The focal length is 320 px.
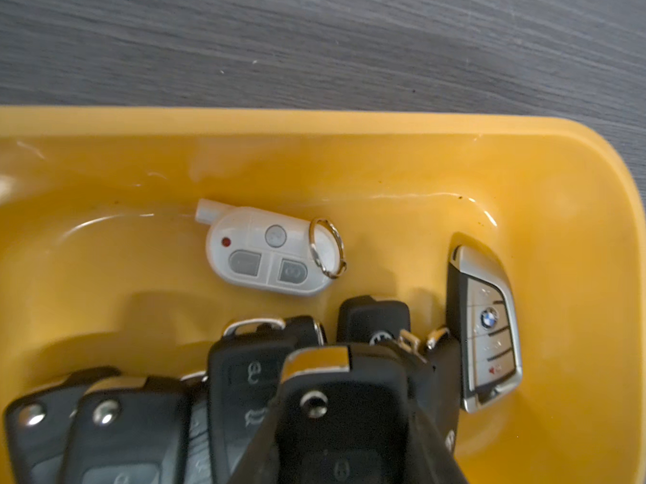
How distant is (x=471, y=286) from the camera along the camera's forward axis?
14.9 centimetres

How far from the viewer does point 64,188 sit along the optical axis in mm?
98

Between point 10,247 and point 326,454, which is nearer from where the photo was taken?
point 326,454

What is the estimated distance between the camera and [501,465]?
15.1 centimetres

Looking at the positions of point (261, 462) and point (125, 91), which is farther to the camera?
point (125, 91)

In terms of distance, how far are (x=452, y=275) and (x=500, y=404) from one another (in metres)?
0.072

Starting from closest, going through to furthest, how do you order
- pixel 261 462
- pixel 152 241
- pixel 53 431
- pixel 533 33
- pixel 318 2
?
pixel 261 462 < pixel 53 431 < pixel 152 241 < pixel 318 2 < pixel 533 33

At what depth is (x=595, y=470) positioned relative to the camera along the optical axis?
12.2 cm

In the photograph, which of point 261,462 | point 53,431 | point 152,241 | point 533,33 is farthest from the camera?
point 533,33

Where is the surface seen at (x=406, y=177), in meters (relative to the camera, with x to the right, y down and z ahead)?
(0.036, -0.025, 0.134)

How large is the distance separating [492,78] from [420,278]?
0.112m

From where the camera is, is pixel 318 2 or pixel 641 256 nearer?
pixel 641 256

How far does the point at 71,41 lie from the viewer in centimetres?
12.2

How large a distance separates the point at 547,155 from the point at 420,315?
0.274 ft

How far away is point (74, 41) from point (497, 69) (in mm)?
195

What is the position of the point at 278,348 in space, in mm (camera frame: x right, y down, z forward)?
(-15, 35, 111)

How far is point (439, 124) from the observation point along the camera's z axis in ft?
0.299

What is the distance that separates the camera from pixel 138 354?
12.4 cm

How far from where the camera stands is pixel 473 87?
17.0cm

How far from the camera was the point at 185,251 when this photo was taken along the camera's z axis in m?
0.127

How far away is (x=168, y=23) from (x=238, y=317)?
0.113 m

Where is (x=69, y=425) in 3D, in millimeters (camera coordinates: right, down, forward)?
(-77, 53, 101)

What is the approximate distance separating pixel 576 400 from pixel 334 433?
125 millimetres
